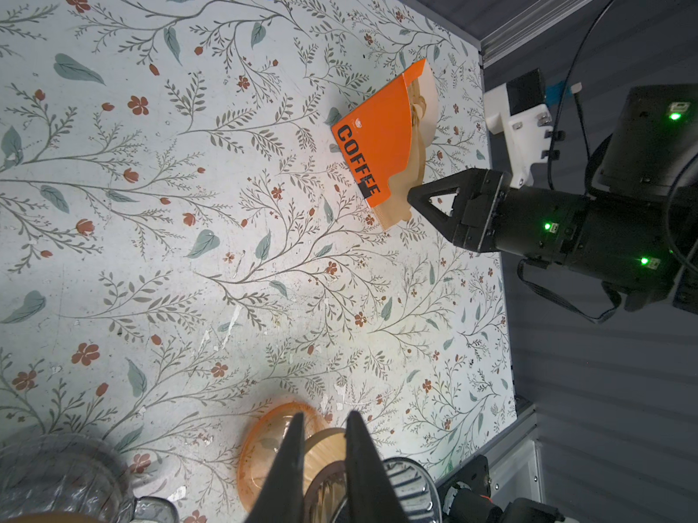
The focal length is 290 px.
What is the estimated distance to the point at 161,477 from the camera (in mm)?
239

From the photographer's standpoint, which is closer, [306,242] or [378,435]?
[306,242]

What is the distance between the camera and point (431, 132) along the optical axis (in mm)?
362

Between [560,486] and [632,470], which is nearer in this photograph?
[632,470]

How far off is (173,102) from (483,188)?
0.948 feet

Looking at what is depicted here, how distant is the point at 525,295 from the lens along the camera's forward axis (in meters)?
0.661

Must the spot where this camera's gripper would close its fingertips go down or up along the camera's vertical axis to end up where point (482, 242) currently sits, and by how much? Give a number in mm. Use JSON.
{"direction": "up", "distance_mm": 66}

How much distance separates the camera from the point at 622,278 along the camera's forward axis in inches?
8.92

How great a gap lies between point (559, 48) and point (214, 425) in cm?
80.6

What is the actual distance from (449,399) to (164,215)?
0.472 meters

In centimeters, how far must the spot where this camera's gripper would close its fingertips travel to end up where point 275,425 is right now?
23.9

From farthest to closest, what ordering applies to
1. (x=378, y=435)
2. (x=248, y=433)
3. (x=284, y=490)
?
(x=378, y=435), (x=248, y=433), (x=284, y=490)

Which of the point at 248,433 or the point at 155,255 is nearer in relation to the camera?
the point at 155,255

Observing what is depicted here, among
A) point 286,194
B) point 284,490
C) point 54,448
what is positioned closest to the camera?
point 284,490

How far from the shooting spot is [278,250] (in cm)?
32.2

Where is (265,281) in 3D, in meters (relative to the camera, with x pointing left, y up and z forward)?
(0.090, -0.020, 0.310)

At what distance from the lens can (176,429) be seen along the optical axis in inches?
9.81

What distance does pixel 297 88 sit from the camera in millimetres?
350

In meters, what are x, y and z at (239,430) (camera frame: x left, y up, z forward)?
(0.109, -0.156, 0.283)

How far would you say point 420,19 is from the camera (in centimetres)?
51.1

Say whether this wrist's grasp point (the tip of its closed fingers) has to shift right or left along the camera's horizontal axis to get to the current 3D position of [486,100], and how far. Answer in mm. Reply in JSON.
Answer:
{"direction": "right", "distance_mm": 134}

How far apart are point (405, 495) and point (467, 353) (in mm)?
346

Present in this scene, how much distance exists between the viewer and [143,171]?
0.245m

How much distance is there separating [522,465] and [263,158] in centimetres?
72.3

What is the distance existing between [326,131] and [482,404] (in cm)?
50.2

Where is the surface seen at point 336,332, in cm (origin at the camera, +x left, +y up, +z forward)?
(1.7, -8.2, 36.1)

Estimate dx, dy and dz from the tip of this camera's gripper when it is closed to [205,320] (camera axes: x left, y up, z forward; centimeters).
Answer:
(12.9, -0.2, 17.6)
